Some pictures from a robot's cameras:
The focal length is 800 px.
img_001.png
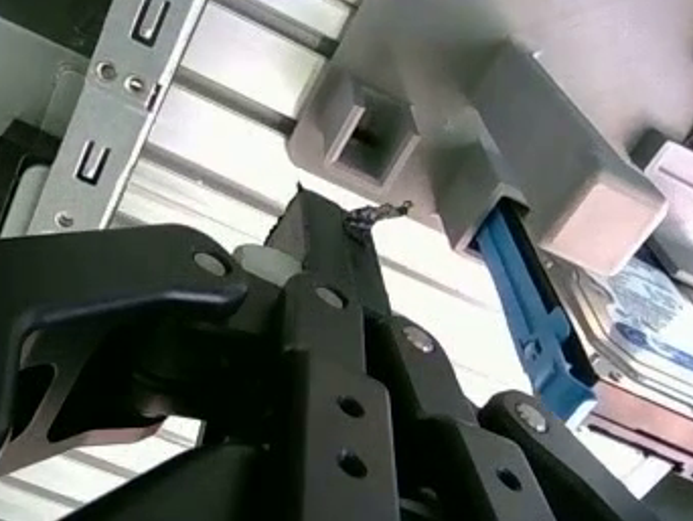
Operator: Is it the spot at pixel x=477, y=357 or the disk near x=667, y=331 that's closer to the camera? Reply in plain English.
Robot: Closer: the disk near x=667, y=331
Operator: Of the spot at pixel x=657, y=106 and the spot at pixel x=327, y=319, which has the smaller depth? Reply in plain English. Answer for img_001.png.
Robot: The spot at pixel x=327, y=319 is the nearer one.
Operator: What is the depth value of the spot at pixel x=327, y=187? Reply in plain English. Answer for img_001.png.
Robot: It's about 38.0 centimetres away.
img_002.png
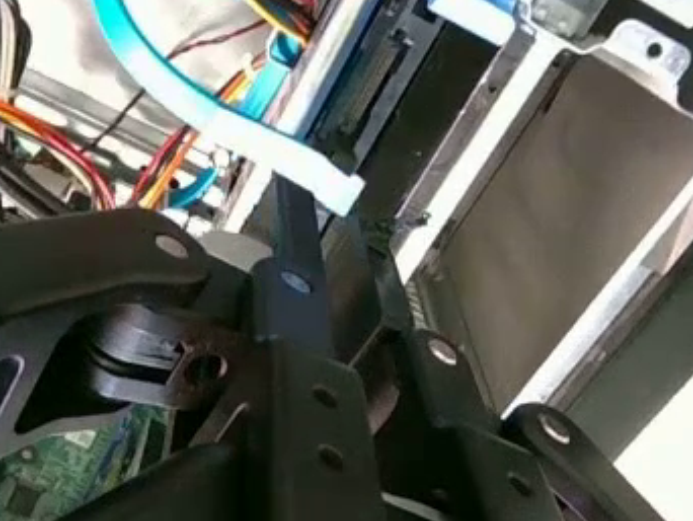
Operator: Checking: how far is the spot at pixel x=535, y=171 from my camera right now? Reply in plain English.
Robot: Looks like 30.0 centimetres.
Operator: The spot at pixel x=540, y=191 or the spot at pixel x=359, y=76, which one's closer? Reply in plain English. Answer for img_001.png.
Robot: Looks like the spot at pixel x=540, y=191.
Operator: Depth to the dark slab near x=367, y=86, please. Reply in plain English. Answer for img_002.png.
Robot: About 17.5 centimetres from the camera.
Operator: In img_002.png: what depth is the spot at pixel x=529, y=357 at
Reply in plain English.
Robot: About 24.8 centimetres.
